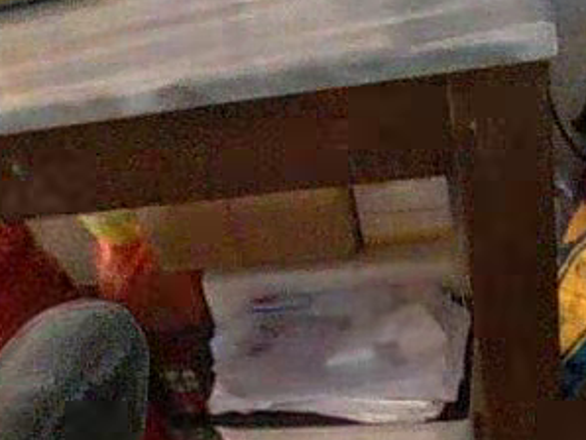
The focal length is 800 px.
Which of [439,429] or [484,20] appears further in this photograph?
[439,429]

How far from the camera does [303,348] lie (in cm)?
97.4

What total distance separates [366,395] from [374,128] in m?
0.461

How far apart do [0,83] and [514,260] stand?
1.245 ft

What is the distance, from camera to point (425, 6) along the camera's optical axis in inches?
20.81

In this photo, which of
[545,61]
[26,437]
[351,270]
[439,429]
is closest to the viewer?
[26,437]

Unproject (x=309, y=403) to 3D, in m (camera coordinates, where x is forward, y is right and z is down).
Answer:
(0.900, 0.020, 0.211)

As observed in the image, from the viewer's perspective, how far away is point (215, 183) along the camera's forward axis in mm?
542

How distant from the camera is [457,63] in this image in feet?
1.496

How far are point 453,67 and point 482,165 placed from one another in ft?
0.230

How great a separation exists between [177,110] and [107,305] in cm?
42.4

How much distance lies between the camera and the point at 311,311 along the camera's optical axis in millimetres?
1041

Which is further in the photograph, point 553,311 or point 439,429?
point 439,429

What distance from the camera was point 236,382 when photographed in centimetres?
95.1

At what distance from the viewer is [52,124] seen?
524 millimetres

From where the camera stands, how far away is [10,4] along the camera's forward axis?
2.904 feet

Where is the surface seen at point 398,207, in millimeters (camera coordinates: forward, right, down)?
(1070, 142, -16)

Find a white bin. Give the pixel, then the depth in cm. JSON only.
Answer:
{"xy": [349, 433], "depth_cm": 90.2}
